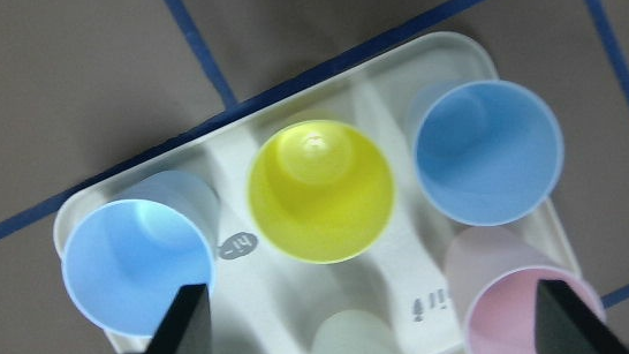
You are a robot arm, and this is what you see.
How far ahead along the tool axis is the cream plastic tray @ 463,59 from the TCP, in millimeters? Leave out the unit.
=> 190
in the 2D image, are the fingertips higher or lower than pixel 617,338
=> higher
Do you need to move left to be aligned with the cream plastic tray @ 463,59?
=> no
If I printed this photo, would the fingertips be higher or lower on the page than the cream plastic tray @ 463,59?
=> lower
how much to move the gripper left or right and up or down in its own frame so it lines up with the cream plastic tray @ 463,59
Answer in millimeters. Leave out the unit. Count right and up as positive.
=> [73, 63]
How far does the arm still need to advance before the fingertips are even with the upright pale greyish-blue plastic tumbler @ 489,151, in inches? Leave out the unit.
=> 6.3
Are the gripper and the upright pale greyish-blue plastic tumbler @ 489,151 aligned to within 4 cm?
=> no
